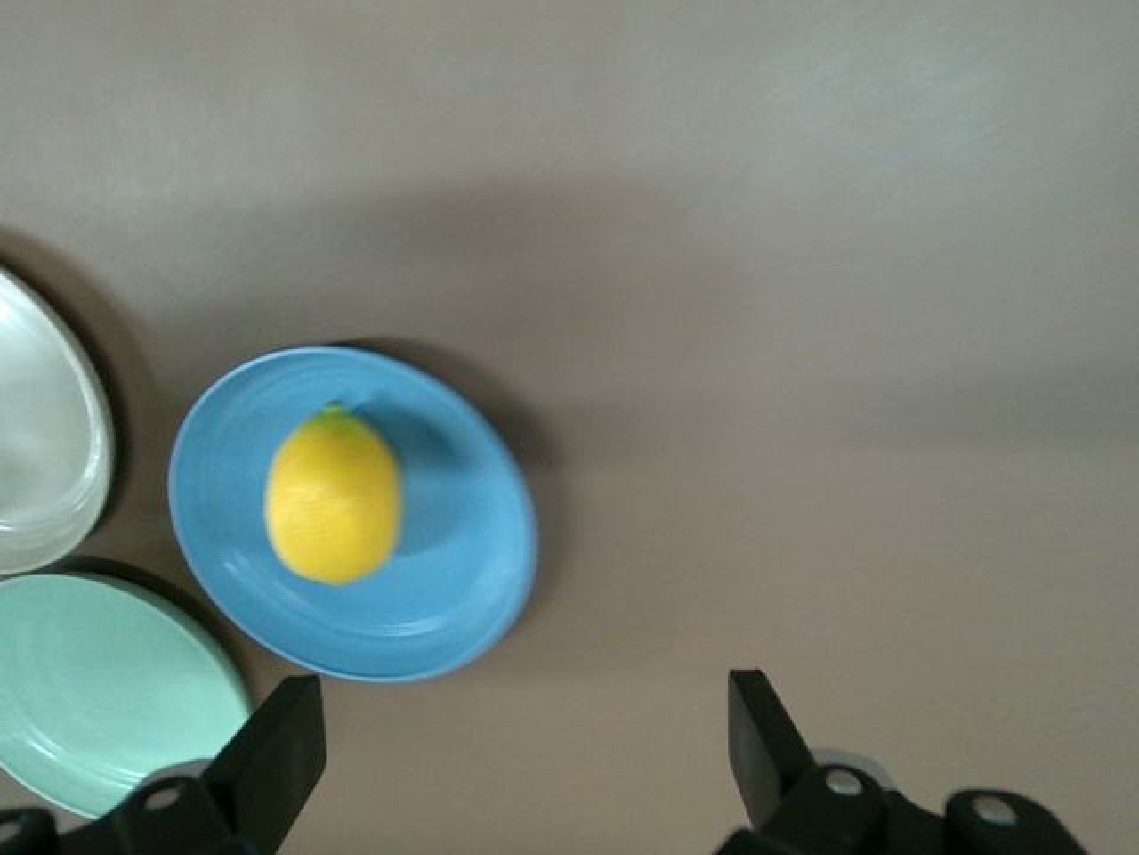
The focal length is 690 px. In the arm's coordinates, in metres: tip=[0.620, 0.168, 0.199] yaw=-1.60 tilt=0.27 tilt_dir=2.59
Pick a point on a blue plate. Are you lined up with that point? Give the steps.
Blue plate: pixel (449, 595)
Going straight down, the gripper lands at: (602, 414)
Error right in the image ≈ -0.084 m
Error up in the image ≈ -0.106 m
Image right, in the arm's axes = (cos(yaw), sin(yaw)) = (cos(-1.60), sin(-1.60)) = (-0.029, -1.000)
Image up, in the arm's axes = (-sin(yaw), cos(yaw)) = (1.000, -0.029)
Move = error right × image right + error up × image up = -0.084 × (-0.029, -1.000) + (-0.106) × (1.000, -0.029) = (-0.104, 0.087) m
New position = tip + move = (0.620, 0.168) + (-0.104, 0.087) = (0.516, 0.255) m
Length of the move = √((-0.104)² + 0.087²) = 0.136 m
Lined up (within 0.02 m)? 0.136 ≥ 0.02, so no
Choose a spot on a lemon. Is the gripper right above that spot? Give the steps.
Lemon: pixel (333, 472)
Going straight down, the gripper lands at: (602, 414)
Error right in the image ≈ -0.118 m
Error up in the image ≈ -0.012 m
Image right, in the arm's axes = (cos(yaw), sin(yaw)) = (cos(-1.60), sin(-1.60)) = (-0.029, -1.000)
Image up, in the arm's axes = (-sin(yaw), cos(yaw)) = (1.000, -0.029)
Move = error right × image right + error up × image up = -0.118 × (-0.029, -1.000) + (-0.012) × (1.000, -0.029) = (-0.009, 0.118) m
New position = tip + move = (0.620, 0.168) + (-0.009, 0.118) = (0.611, 0.286) m
Length of the move = √((-0.009)² + 0.118²) = 0.118 m
Lined up (within 0.02 m)? 0.118 ≥ 0.02, so no
